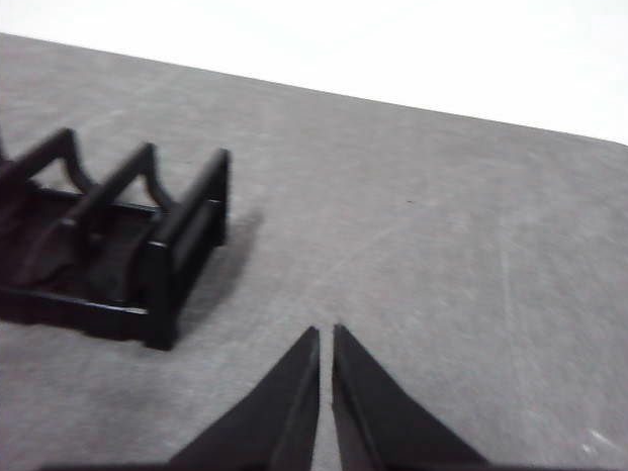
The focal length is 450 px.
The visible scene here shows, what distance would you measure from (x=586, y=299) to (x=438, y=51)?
42.4 centimetres

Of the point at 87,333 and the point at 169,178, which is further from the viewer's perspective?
the point at 169,178

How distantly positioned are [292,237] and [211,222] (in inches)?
3.08

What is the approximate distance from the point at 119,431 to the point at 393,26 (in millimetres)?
600

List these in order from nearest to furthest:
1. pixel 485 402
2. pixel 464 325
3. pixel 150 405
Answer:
pixel 150 405, pixel 485 402, pixel 464 325

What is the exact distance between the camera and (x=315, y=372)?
100mm

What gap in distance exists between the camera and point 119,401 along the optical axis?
0.24 m

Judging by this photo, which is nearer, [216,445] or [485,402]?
[216,445]

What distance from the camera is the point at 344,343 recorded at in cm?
10.9

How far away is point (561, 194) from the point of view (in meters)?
0.52

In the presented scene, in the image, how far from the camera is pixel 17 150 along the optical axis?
43.9cm

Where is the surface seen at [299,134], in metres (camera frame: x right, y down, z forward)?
(-0.017, -0.123, 0.555)

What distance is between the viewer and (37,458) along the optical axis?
0.21m

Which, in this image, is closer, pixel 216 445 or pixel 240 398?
pixel 216 445

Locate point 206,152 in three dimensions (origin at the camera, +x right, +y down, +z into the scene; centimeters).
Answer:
(-11.3, -8.9, 48.6)

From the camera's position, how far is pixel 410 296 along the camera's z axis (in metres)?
0.34

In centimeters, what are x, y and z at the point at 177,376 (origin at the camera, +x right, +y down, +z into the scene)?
(-7.7, 7.9, 26.0)

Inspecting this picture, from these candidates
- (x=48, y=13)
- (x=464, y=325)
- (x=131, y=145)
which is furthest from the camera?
(x=48, y=13)

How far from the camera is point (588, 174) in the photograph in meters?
0.58

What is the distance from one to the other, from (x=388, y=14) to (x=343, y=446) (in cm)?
64.0

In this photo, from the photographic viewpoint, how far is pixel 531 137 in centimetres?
66.0

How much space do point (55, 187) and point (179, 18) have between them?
1.273 feet

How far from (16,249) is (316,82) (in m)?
0.50
